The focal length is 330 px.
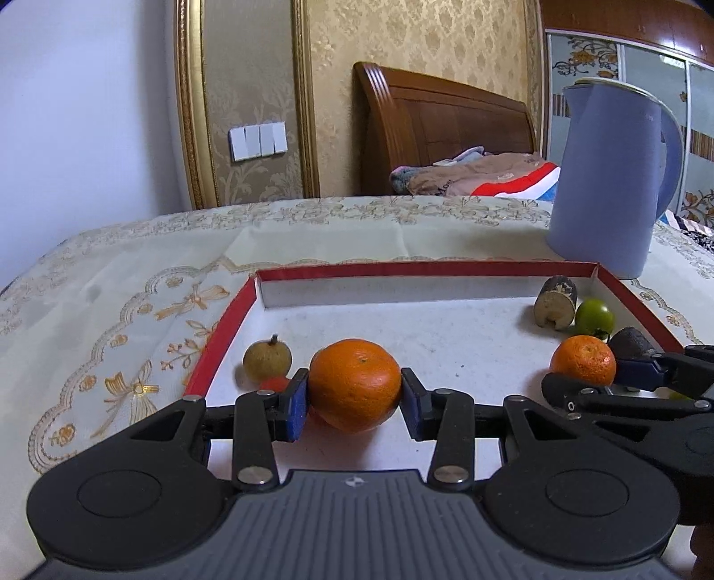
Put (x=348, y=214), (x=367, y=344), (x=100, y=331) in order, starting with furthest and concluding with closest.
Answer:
(x=348, y=214), (x=100, y=331), (x=367, y=344)

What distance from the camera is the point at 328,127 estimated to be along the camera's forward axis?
1010 mm

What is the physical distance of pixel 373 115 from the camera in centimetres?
103.3

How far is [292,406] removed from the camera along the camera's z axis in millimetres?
105

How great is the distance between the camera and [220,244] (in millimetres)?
407

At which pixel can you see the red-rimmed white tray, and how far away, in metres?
[402, 269], 0.260 metres

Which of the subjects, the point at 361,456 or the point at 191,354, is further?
the point at 191,354

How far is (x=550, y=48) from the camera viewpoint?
226.7 cm

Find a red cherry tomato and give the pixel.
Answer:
(275, 384)

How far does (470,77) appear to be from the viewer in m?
1.483

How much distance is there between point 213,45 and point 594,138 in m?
0.852

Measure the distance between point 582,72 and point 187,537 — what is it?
12.688 ft

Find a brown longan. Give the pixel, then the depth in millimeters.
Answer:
(267, 360), 186 millimeters

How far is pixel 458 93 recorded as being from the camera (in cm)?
135.4

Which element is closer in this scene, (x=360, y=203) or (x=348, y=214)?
(x=348, y=214)

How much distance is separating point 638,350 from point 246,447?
22.9cm

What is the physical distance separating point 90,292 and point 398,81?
3.997ft

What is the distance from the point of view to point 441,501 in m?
0.052

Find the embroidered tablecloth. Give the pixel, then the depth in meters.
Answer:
(112, 290), 0.314 meters

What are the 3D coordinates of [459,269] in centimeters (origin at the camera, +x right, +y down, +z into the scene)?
(8.5, -2.2, 26.1)

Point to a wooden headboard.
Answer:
(442,130)

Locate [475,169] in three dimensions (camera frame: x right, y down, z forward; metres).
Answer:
(0.478, -0.498, 1.180)
